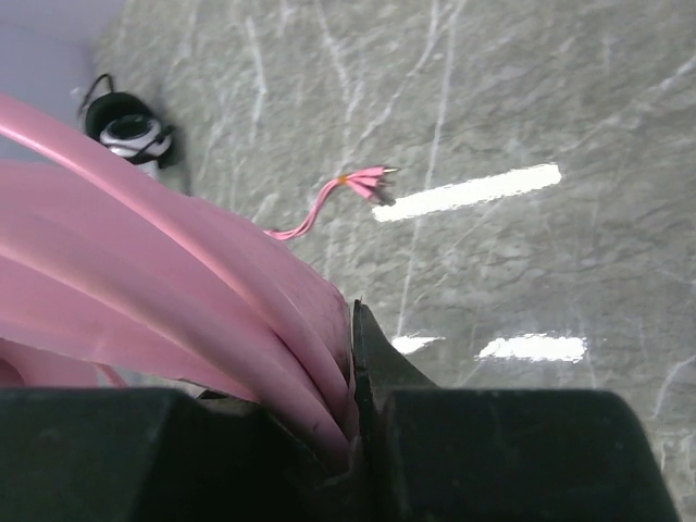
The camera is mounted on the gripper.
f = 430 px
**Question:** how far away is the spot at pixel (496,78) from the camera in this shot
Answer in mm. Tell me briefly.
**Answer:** The spot at pixel (496,78) is at a depth of 347 mm.

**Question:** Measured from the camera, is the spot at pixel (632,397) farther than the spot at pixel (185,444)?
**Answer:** yes

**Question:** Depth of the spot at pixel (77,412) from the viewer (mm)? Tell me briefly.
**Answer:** The spot at pixel (77,412) appears at a camera distance of 33 mm.

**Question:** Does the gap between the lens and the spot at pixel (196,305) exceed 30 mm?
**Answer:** yes

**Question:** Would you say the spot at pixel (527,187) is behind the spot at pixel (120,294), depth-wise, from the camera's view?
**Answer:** yes

